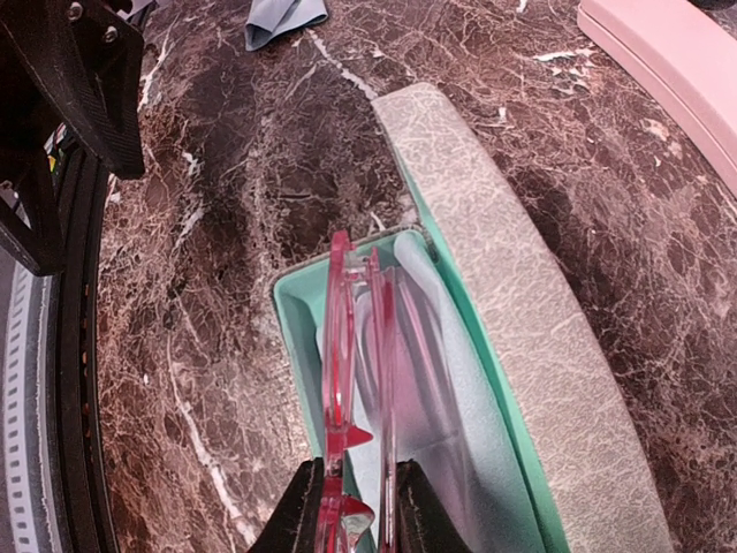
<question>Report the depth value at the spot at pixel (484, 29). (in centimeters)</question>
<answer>It's about 20.6 centimeters away.</answer>
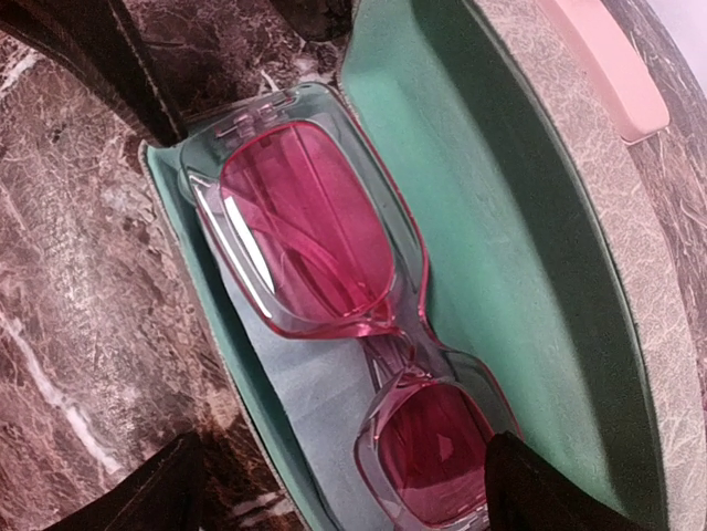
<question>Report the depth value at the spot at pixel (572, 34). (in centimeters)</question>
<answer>It's about 15.5 centimeters away.</answer>
